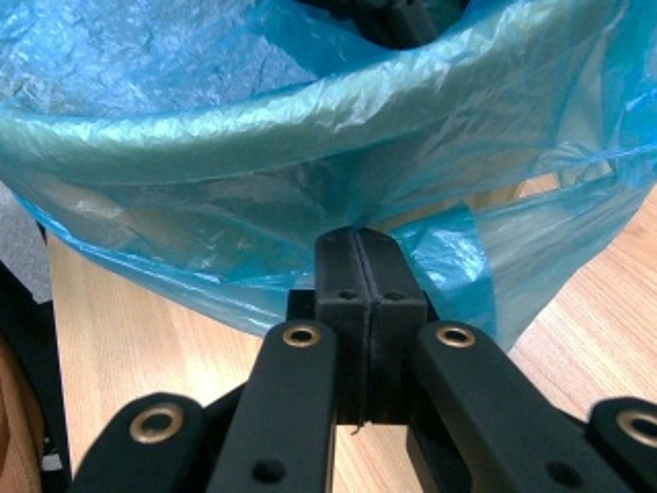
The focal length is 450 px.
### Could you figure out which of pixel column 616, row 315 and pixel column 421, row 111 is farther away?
Pixel column 616, row 315

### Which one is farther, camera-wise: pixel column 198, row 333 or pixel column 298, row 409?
Pixel column 198, row 333

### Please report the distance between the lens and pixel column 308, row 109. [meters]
0.077 m

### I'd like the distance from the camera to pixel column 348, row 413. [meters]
0.081 m

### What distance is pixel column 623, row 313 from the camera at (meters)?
0.241 m

